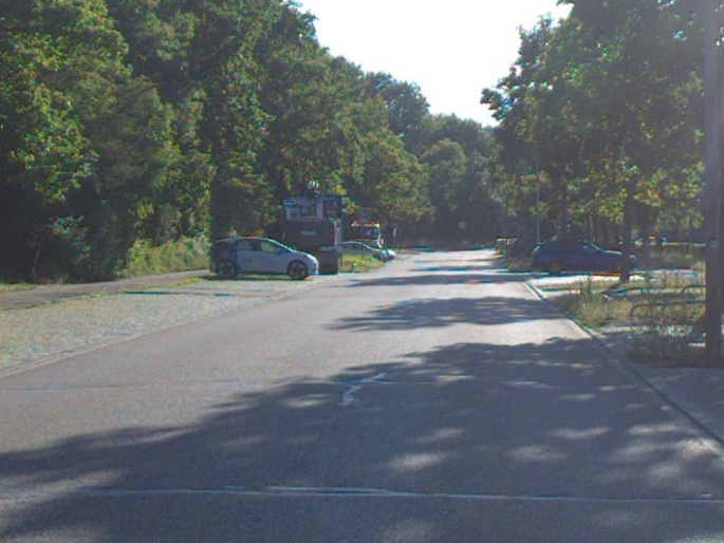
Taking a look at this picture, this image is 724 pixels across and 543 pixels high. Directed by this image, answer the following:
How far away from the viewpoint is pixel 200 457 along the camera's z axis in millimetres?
11866

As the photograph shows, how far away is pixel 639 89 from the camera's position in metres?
30.7

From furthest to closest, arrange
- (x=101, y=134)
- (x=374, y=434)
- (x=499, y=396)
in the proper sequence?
(x=101, y=134) → (x=499, y=396) → (x=374, y=434)

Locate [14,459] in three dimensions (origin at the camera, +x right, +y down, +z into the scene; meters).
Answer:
(-2.44, 1.26, 12.22)

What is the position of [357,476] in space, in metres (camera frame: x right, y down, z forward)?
(-0.02, 1.24, 10.87)

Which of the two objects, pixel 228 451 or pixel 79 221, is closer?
pixel 228 451

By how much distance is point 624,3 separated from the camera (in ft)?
103

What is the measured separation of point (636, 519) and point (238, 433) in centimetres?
469

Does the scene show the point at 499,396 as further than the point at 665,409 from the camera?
Yes

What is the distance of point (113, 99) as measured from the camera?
180ft

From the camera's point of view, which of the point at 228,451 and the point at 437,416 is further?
the point at 437,416

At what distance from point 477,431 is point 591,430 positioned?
3.04 ft

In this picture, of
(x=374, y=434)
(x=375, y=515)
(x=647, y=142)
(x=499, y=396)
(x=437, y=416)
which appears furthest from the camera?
(x=647, y=142)

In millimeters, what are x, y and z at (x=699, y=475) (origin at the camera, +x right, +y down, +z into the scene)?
(2200, 1271, 11039)

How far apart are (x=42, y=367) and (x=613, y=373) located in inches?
283

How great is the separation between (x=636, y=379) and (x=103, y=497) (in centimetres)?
958

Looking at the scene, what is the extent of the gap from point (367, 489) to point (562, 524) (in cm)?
179

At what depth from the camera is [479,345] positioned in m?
23.5

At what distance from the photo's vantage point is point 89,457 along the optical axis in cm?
1210

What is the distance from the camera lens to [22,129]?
44.0 m

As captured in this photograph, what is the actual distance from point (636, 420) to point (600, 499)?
14.7ft

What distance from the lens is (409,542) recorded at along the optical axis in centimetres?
864

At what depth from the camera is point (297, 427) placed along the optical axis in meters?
13.7
